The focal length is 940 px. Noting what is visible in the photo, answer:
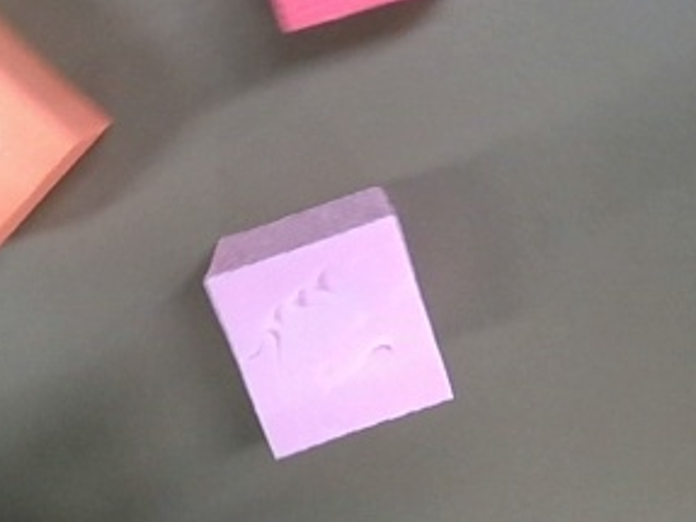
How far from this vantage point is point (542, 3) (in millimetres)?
325

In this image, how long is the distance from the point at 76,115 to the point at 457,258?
14.0 centimetres

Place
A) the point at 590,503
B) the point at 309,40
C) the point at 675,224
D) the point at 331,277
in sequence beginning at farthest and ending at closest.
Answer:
the point at 590,503 > the point at 675,224 > the point at 309,40 > the point at 331,277

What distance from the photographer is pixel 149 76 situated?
325mm

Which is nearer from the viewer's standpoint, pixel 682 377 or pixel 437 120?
pixel 437 120

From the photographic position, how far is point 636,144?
13.31 inches

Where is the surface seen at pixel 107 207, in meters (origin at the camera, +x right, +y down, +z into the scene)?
(-0.083, -0.019, 0.335)

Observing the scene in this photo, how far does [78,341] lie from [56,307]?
14mm

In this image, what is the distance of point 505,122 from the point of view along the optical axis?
1.097ft

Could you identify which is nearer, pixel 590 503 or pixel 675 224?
pixel 675 224

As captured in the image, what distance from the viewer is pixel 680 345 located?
0.357 m

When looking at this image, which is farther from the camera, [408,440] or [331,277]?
[408,440]

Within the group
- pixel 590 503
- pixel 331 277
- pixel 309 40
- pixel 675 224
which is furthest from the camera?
pixel 590 503

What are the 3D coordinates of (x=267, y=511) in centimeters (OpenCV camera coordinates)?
(-3.1, 9.7, 36.5)

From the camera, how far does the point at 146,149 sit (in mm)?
331

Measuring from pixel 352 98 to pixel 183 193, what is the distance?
0.068m

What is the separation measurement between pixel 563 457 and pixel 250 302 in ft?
0.505

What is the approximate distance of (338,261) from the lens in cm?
28.4

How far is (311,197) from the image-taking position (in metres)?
0.338

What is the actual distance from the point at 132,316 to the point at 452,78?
0.467 feet

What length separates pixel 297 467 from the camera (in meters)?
0.361

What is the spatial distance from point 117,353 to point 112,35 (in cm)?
11.2

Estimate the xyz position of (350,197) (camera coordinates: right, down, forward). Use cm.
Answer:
(0.1, -2.2, 33.1)
